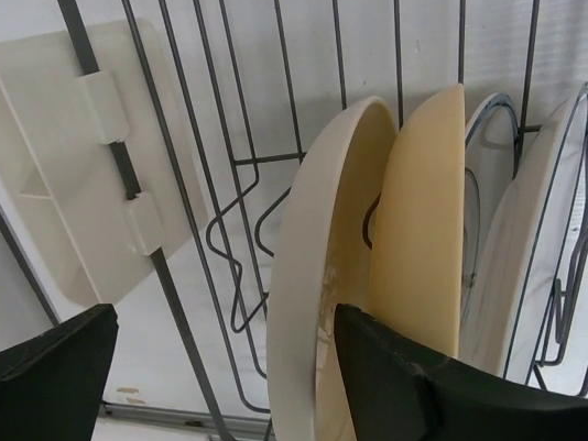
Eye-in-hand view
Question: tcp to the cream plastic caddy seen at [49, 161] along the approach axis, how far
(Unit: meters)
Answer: Around 0.065 meters

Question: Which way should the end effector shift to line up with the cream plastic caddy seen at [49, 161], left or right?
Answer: Left

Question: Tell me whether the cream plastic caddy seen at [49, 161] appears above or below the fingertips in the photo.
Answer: Above

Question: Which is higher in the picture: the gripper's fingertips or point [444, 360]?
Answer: The gripper's fingertips

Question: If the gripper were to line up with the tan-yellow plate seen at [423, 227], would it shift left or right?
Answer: Right

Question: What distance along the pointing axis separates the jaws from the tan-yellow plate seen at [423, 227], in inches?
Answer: Around 0.3 inches

